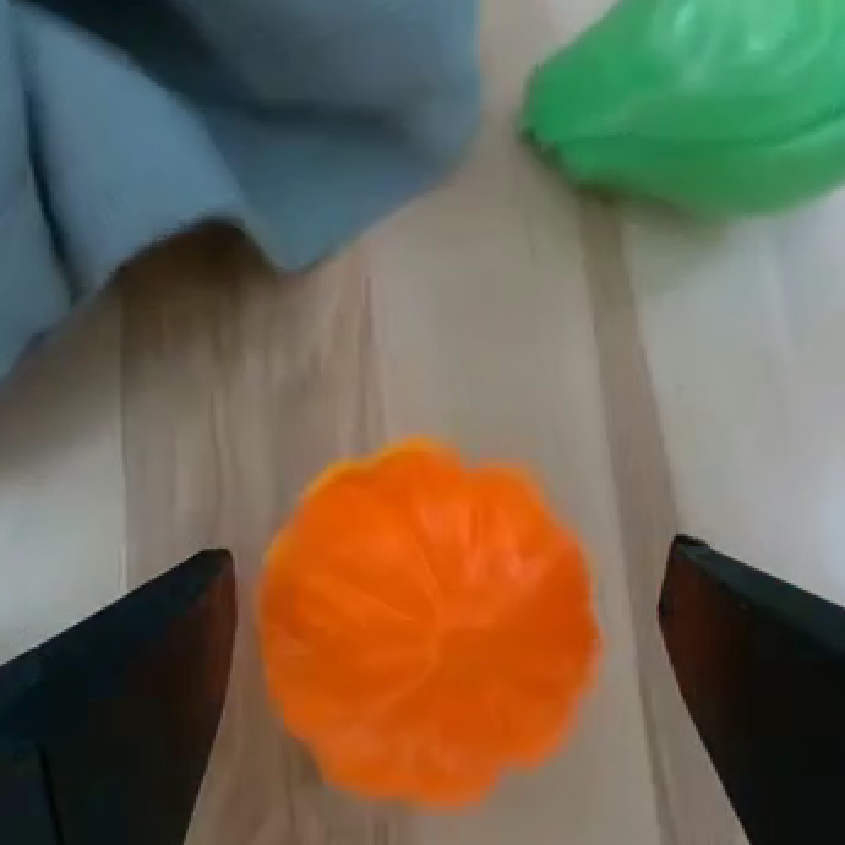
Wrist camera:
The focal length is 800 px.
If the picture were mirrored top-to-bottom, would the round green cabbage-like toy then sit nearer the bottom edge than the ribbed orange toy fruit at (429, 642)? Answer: yes
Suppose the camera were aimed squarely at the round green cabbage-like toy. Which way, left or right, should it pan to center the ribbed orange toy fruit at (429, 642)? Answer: left
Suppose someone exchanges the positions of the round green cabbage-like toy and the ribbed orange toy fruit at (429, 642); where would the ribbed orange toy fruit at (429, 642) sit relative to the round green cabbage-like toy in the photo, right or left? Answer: right
